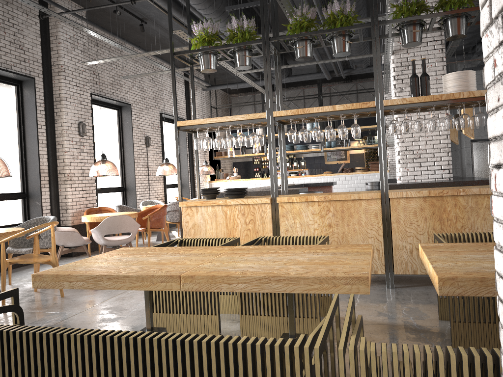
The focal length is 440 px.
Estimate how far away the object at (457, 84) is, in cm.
476.8
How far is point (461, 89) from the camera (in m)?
4.748
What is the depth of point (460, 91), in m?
4.746
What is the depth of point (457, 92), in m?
4.752
